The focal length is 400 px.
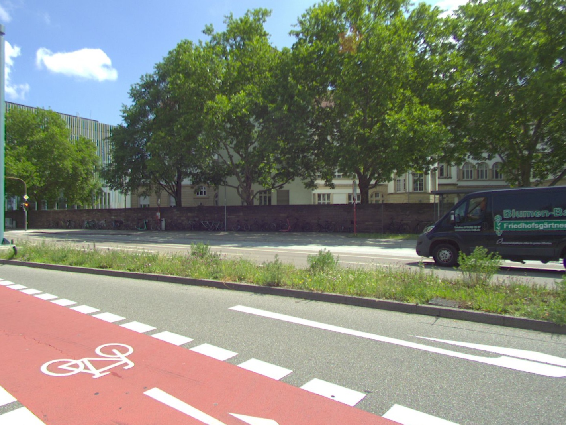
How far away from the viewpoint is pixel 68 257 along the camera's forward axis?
10.3 m

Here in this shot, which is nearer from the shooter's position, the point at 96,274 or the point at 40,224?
the point at 96,274

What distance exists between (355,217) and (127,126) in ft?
74.6

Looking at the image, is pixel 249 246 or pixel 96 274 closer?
pixel 96 274

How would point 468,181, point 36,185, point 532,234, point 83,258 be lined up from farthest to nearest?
point 468,181 → point 36,185 → point 532,234 → point 83,258

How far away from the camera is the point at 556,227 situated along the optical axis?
34.9 ft

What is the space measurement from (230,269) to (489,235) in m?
7.22

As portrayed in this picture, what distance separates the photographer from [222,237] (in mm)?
28023

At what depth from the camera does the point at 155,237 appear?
1232 inches

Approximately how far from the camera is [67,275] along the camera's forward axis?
8676 mm

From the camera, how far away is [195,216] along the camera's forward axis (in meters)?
36.2

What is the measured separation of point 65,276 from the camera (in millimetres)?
8691

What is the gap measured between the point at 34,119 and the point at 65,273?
50.1 metres

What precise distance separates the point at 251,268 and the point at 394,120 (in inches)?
700

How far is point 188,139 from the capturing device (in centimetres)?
2992

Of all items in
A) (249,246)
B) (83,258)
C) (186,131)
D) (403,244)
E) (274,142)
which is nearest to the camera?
(83,258)

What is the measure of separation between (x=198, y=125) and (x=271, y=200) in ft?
50.5

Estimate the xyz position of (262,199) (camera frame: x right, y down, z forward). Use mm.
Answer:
(-2423, -1419, 44828)

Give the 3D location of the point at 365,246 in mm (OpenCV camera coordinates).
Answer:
(4135, 1680, 20798)

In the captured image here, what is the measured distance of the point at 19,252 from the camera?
11320 mm

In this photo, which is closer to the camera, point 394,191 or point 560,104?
point 560,104

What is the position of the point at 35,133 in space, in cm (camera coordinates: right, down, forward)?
(-3211, -993, 4817)

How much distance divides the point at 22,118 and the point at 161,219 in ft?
90.5
